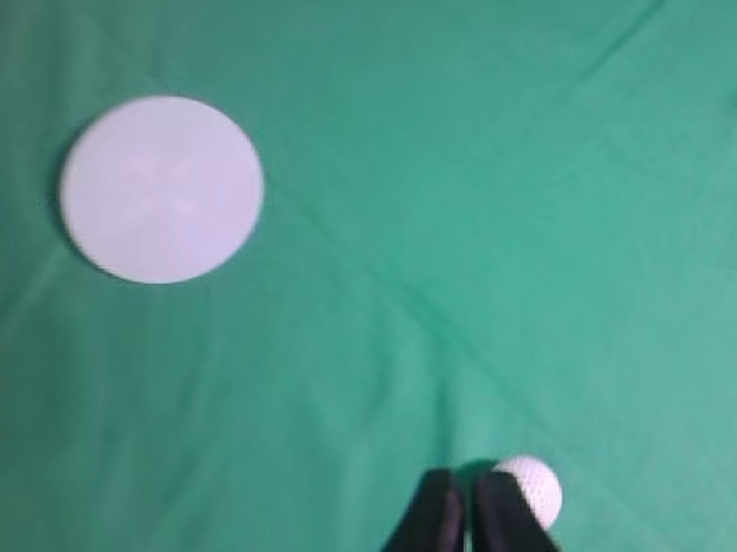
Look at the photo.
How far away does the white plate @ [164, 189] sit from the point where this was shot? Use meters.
0.527 m
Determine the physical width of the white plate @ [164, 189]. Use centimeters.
12.5 cm
